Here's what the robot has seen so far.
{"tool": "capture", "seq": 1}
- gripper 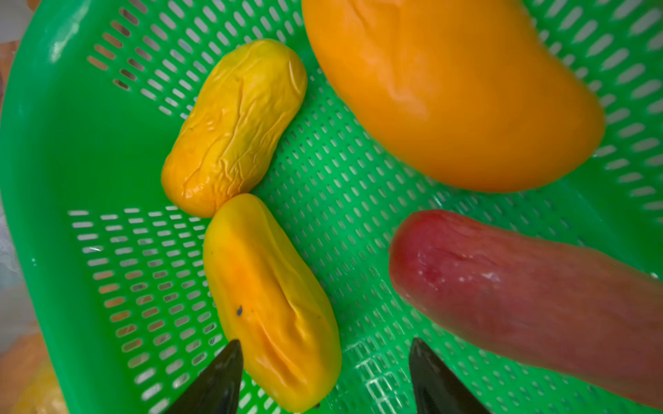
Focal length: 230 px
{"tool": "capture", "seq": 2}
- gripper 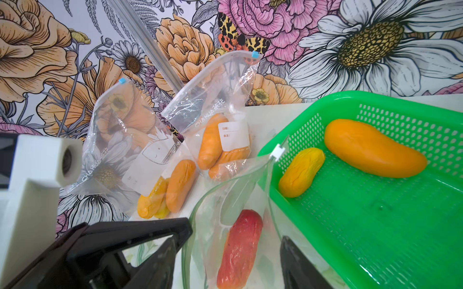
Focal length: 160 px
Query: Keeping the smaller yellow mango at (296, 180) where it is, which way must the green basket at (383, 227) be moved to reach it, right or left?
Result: Left.
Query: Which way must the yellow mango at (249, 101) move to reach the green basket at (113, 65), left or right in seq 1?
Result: Left.
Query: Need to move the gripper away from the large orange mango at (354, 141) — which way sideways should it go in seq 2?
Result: Left.
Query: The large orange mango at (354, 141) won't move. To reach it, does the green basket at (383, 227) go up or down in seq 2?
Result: Up.
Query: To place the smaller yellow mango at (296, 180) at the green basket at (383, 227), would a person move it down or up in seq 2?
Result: Down.
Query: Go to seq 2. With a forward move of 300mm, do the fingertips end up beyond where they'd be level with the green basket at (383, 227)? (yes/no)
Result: Yes.
